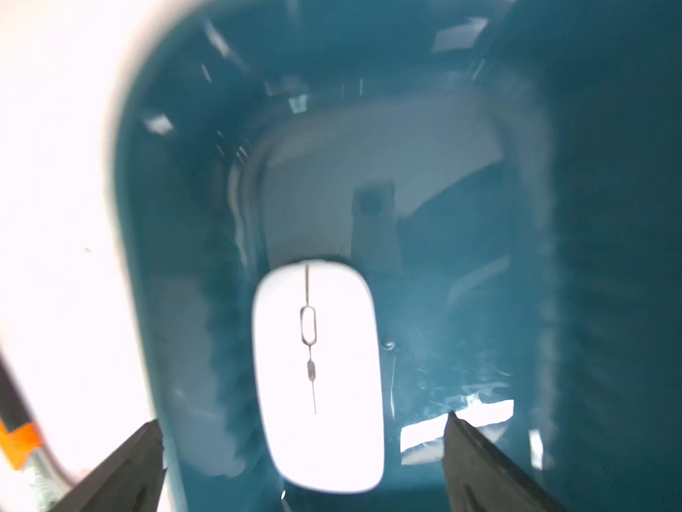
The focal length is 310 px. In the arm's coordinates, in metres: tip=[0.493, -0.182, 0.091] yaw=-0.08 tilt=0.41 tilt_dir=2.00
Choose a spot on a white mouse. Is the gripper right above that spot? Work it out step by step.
White mouse: pixel (319, 378)
Going straight down, the gripper lands at: (325, 372)
Gap right in the image ≈ -0.003 m
Gap up in the image ≈ -0.003 m
Image right, in the arm's axes = (cos(yaw), sin(yaw)) = (cos(-0.08), sin(-0.08)) = (0.997, -0.080)
Image up, in the arm's axes = (-sin(yaw), cos(yaw)) = (0.080, 0.997)
Move = gap right × image right + gap up × image up = -0.003 × (0.997, -0.080) + (-0.003) × (0.080, 0.997) = (-0.003, -0.003) m
Goal = tip + move = (0.493, -0.182) + (-0.003, -0.003) = (0.490, -0.185) m
Length of the move = √((-0.003)² + (-0.003)²) = 0.004 m
Lined up (within 0.02 m)? 0.004 < 0.02, so yes
